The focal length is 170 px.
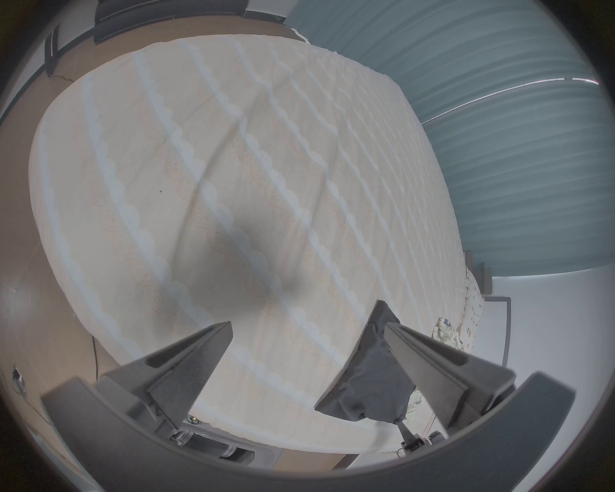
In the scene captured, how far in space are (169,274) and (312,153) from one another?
225 mm

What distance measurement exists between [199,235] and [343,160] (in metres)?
0.24

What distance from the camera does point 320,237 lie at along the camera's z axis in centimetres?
21.2

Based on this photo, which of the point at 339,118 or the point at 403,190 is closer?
the point at 339,118

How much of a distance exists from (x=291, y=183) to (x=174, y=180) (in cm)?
12.7

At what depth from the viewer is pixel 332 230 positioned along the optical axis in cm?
22.5

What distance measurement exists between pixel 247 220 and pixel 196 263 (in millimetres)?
64

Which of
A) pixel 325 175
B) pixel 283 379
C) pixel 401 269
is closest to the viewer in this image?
pixel 283 379

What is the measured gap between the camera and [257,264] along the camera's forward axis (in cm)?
16.4

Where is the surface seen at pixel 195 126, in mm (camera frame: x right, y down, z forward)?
(-117, -127, 132)

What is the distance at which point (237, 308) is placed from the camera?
0.485ft

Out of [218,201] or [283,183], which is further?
[283,183]

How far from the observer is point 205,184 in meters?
0.14

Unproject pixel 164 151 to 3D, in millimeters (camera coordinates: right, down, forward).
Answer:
(-137, -91, 115)

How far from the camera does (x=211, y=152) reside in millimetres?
142

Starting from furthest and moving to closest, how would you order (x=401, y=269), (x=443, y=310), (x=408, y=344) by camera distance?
(x=443, y=310) > (x=401, y=269) > (x=408, y=344)

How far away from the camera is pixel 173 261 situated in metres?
0.12

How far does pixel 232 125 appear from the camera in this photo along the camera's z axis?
6.12 inches

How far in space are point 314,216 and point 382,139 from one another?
1.088ft

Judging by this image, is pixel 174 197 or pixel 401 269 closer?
pixel 174 197

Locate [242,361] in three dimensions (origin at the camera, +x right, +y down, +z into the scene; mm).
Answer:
(-65, 118, 143)

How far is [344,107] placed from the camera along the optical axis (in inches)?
11.23

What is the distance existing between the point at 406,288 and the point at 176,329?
41.6 cm
